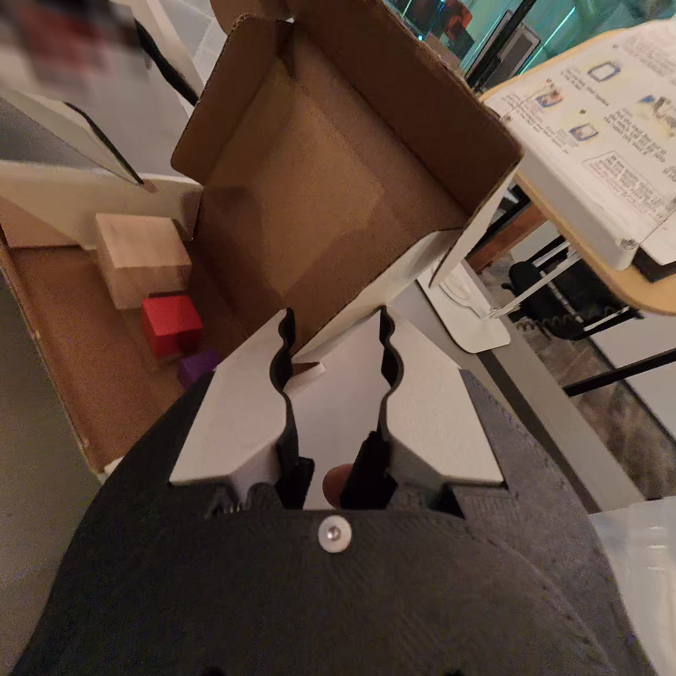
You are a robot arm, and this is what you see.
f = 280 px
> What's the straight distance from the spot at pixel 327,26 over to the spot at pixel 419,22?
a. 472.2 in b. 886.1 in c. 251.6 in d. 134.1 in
c
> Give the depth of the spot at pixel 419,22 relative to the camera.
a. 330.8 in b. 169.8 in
b
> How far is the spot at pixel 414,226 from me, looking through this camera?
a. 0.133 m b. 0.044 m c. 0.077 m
a
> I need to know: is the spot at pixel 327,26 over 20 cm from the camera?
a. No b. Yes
a
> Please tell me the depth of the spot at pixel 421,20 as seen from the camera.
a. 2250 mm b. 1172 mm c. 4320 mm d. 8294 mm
c
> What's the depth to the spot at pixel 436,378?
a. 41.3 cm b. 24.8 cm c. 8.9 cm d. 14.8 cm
c
